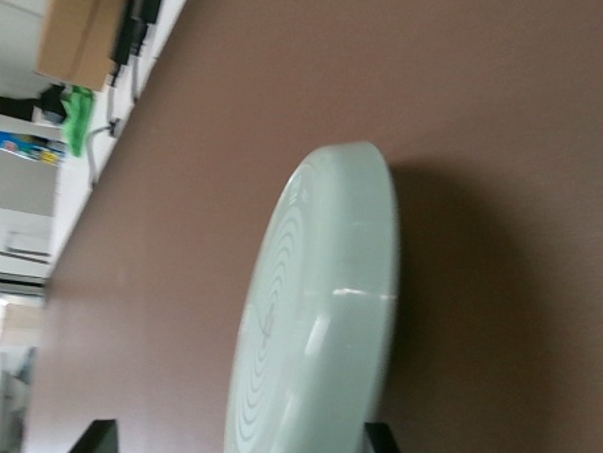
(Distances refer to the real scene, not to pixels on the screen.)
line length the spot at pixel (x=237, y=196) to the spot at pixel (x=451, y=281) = 0.224 metres.
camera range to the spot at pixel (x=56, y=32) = 0.925 metres.
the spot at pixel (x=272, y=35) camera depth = 0.400 metres.
